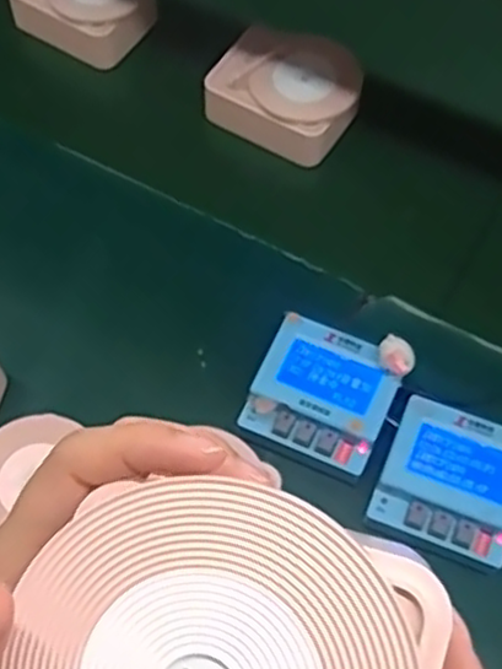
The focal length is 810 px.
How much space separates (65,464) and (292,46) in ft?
2.212

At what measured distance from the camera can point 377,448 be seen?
0.602 m

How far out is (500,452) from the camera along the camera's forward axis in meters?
0.591

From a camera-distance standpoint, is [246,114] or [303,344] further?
[246,114]

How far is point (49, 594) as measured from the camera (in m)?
0.190

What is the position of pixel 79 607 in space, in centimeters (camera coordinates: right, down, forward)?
(-4.2, 6.6, 18.9)

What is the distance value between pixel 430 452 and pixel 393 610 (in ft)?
1.384

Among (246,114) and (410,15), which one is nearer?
(246,114)

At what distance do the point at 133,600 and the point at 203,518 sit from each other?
0.087 feet

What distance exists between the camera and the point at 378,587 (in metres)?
0.184

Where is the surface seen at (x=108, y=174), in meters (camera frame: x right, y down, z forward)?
(-0.135, -0.149, 0.781)

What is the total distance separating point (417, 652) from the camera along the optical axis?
182 mm

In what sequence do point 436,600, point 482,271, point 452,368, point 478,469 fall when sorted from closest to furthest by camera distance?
point 436,600, point 478,469, point 452,368, point 482,271

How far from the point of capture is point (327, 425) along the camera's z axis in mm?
603

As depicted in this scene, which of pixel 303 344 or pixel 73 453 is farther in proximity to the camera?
pixel 303 344

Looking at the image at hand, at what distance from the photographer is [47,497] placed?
20.4 centimetres

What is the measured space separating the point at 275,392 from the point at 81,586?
0.425m

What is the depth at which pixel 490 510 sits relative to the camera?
571mm

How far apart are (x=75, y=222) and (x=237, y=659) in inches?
25.44

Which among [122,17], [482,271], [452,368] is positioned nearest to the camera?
[452,368]

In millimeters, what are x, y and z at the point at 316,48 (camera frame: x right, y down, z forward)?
(60, -267, 801)

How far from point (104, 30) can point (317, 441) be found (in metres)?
0.468

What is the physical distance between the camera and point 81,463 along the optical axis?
0.663ft
